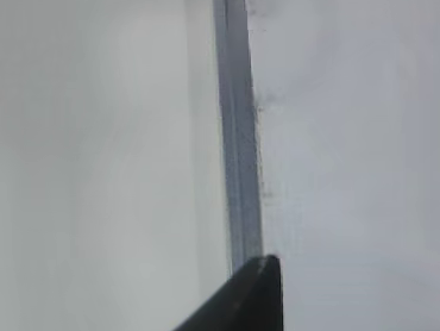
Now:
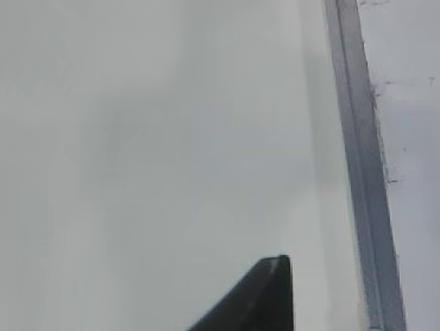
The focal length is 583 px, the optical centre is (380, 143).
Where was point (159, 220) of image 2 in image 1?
[33, 219]
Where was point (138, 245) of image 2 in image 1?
[10, 243]
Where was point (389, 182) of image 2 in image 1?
[264, 198]
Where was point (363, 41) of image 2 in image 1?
[250, 53]
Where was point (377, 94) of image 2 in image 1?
[259, 108]
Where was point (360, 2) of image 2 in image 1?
[250, 12]
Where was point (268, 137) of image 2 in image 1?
[148, 141]
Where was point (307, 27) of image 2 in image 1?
[194, 30]
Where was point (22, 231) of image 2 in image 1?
out of view
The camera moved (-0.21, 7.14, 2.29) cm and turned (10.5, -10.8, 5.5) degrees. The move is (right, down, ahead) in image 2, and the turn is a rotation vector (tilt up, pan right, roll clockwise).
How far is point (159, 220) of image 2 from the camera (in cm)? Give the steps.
In image 1: (33, 219)
Lens distortion: small
With the camera's turn undone = (33, 219) rotated by (-10.5, 10.8, -5.5) degrees = (170, 347)
Parallax in y = 347 − 220 = 127 px
Pixels from centre = 347 − 143 = 204 px
Depth = (focal length × move down − pixels from centre × move ahead) ÷ parallax = (583 × 7.14 − 204 × 2.29) ÷ 127 = (4162.62 − 467.16) ÷ 127 = 3695.46 ÷ 127 = 29.1 cm
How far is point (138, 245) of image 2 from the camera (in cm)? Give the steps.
In image 1: (10, 243)
Lens distortion: too large to triangulate
Depth ≈ 28.9 cm
